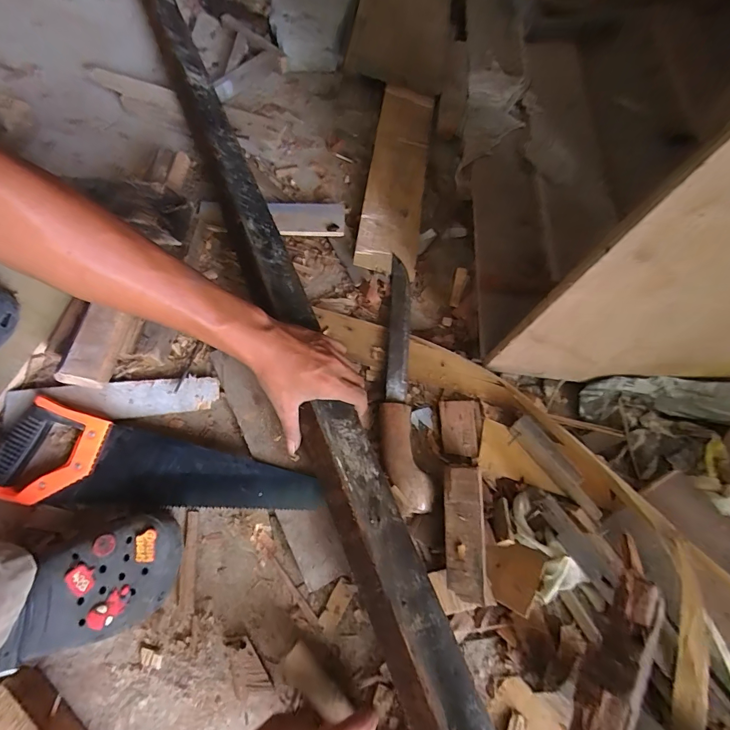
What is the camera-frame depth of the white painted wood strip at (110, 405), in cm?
50.6
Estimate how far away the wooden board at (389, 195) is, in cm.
66.8
